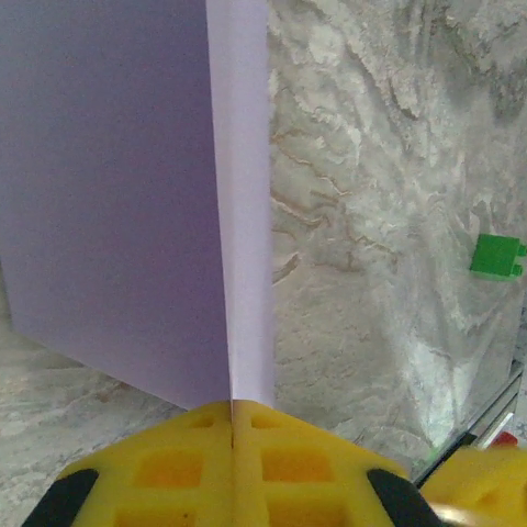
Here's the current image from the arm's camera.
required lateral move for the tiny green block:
Right.
